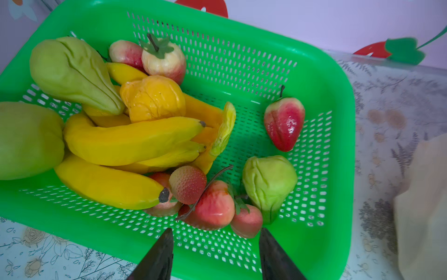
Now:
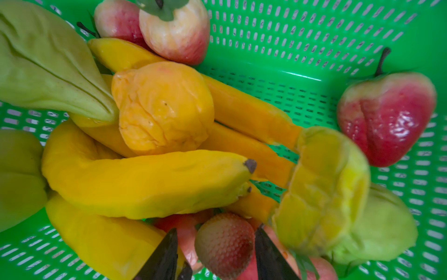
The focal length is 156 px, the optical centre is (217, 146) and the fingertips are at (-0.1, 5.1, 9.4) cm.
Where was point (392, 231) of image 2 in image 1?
[282, 174]
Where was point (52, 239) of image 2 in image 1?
[59, 191]
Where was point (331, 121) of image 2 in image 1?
[262, 126]
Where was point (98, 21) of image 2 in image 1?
[112, 52]
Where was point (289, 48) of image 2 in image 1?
[235, 81]
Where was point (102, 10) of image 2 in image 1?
[116, 46]
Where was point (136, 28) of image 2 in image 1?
[138, 59]
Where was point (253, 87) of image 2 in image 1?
[214, 103]
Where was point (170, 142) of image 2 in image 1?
[160, 116]
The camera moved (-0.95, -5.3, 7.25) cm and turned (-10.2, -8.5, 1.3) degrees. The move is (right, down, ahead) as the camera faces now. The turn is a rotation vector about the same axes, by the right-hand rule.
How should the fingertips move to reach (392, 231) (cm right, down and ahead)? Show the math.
Match in image 1: (282, 174)
Lens distortion: small
With the camera's turn undone = (282, 174) rotated by (10.2, 8.5, -1.3) degrees = (310, 145)
Parallax in y = 145 − 231 = -86 px
Pixels from centre = 145 − 146 = -1 px
Depth = (focal length × move down − pixels from centre × move ahead) ÷ parallax = (156 × (-5.3) − (-1) × 7.25) ÷ (-86) = (-826.8 − (-7.25)) ÷ (-86) = -819.55 ÷ (-86) = 9.5 cm
Right of the camera ≈ 10.8 cm
Down from the camera ≈ 4.8 cm
Offset = (right, down, depth) − fingertips = (10.8, 4.8, 9.5) − (-0.1, 5.1, 9.4) = (10.9, -0.3, 0.1) cm
Between the fingers? no
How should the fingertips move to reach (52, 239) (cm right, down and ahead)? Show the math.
Match in image 1: (59, 191)
Lens distortion: small
With the camera's turn undone = (59, 191) rotated by (10.2, 8.5, -1.3) degrees = (105, 161)
Parallax in y = 161 − 239 = -78 px
Pixels from centre = 161 − 146 = 15 px
Depth = (focal length × move down − pixels from centre × move ahead) ÷ parallax = (156 × (-5.3) − 15 × 7.25) ÷ (-78) = (-826.8 − 108.75) ÷ (-78) = -935.55 ÷ (-78) = 12.0 cm
Right of the camera ≈ -12.7 cm
Down from the camera ≈ 6.6 cm
Offset = (right, down, depth) − fingertips = (-12.7, 6.6, 12.0) − (-0.1, 5.1, 9.4) = (-12.6, 1.5, 2.6) cm
Between the fingers? no
